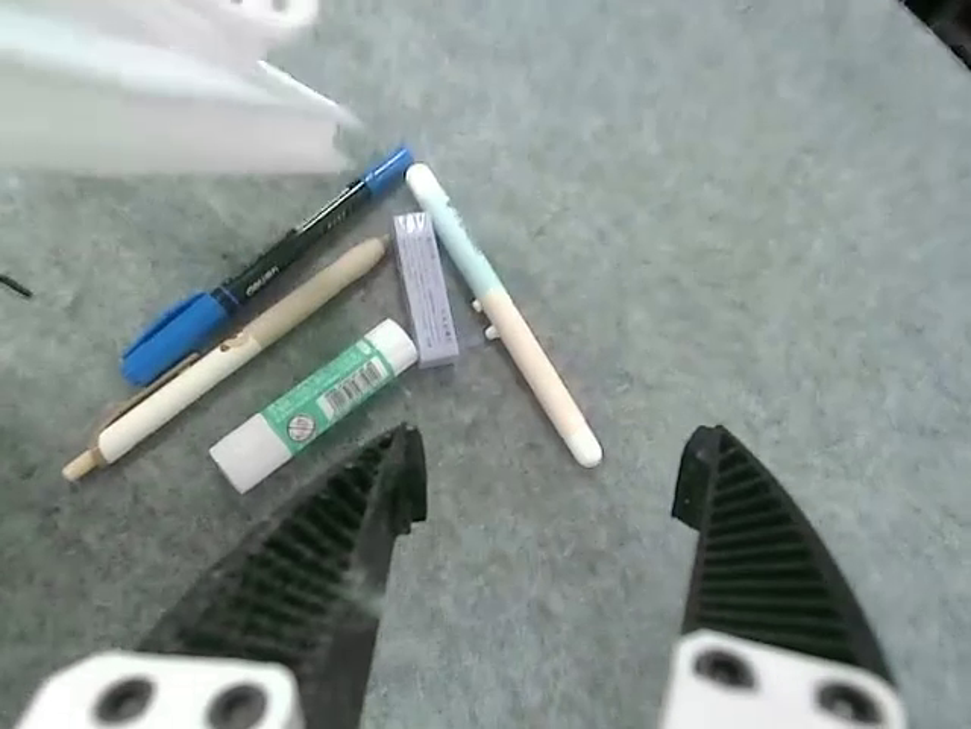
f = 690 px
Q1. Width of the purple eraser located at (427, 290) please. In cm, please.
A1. ~1.6 cm

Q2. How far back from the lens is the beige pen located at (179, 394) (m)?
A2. ~0.246 m

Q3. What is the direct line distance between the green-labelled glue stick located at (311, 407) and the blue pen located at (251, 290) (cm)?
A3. ~5.3 cm

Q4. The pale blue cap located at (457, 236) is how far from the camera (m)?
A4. ~0.280 m

